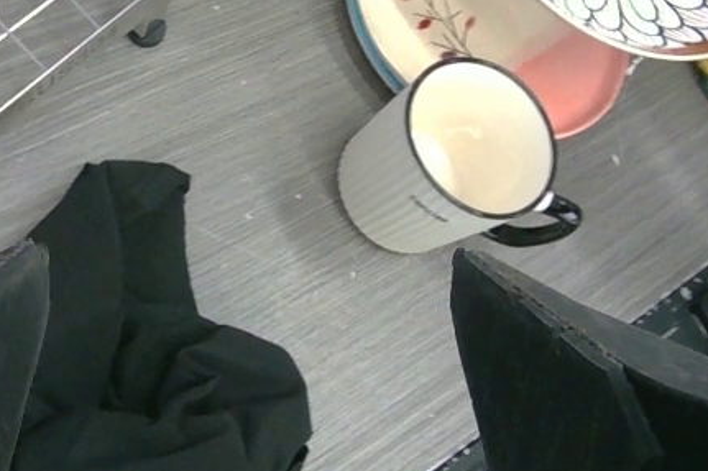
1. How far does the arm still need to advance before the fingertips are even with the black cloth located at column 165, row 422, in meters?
0.019 m more.
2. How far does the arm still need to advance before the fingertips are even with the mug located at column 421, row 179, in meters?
0.137 m more.
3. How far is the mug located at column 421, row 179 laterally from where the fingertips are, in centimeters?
8.1 cm to the right or so.
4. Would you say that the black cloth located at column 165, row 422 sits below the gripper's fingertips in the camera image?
Yes.
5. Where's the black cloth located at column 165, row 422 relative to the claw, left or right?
The black cloth located at column 165, row 422? left.
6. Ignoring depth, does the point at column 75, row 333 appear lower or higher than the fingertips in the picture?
In the picture, the point at column 75, row 333 appears lower than the fingertips.
